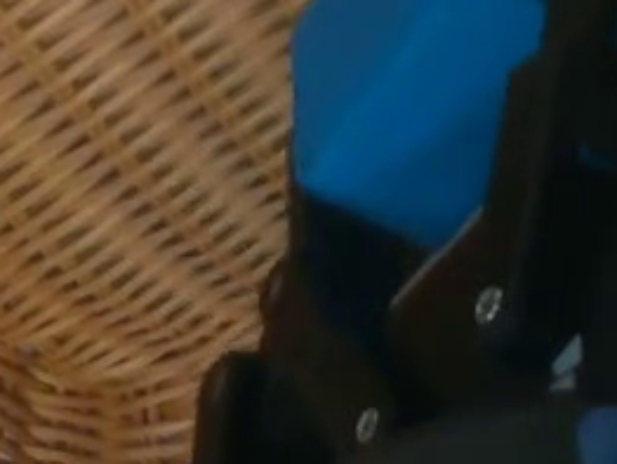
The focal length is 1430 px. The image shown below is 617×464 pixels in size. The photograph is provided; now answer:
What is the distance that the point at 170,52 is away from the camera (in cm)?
29.0

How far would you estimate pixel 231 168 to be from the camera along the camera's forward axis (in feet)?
1.01

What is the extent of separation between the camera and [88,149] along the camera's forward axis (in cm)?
30.5

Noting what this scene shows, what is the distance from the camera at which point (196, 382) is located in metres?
0.35

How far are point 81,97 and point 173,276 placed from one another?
5.3 centimetres

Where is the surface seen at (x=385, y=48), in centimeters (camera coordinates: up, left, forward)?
(2.9, -1.2, 22.7)

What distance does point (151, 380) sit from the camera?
13.83 inches

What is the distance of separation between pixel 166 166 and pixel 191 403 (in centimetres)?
7.0

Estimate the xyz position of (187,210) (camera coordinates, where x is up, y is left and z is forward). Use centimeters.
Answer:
(0.5, 2.7, 31.6)

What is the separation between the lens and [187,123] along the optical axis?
0.30 metres

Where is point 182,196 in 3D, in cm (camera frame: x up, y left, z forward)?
(0.8, 2.8, 31.2)

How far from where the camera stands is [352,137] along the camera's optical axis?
23.7 centimetres

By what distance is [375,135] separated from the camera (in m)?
0.24

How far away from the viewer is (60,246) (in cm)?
32.2
